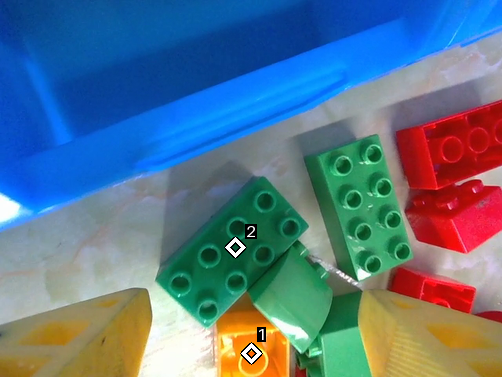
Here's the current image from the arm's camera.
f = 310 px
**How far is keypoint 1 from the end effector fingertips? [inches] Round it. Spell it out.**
two inches

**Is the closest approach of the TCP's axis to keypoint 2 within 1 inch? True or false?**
true

